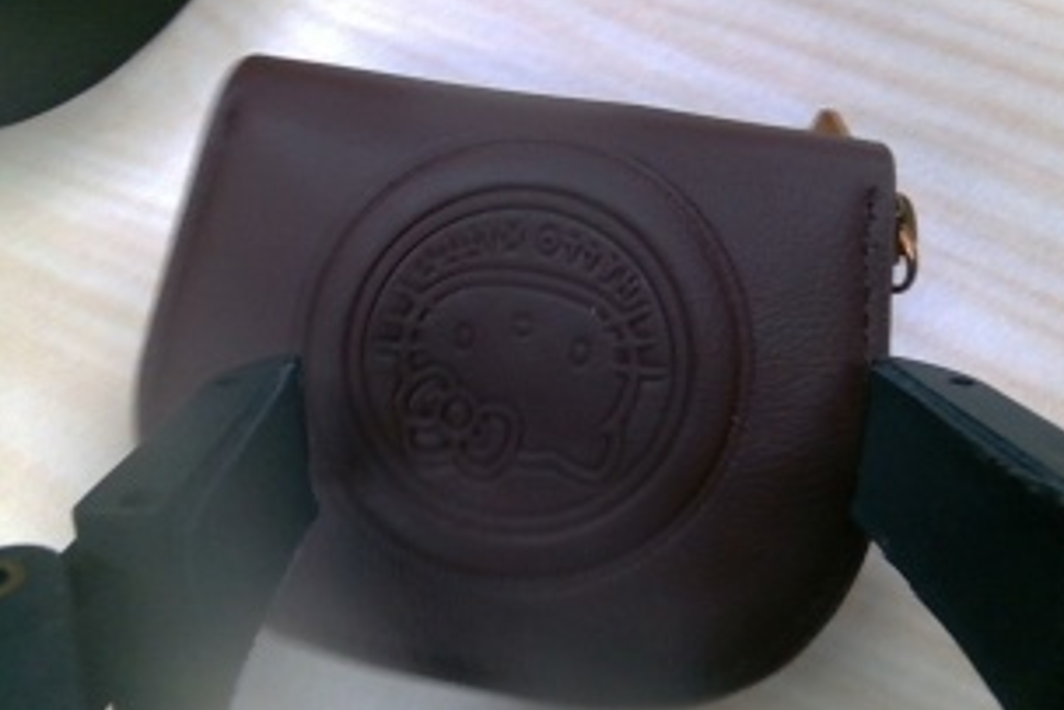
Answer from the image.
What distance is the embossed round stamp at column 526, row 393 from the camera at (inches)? The embossed round stamp at column 526, row 393 sits about 4.2 inches away.
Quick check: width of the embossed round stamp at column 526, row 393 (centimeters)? I'd put it at 6.1 centimeters.
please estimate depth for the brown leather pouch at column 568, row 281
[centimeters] Estimated at 10.6 centimeters.
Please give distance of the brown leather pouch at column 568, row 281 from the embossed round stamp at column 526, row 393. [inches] approx 0.7 inches
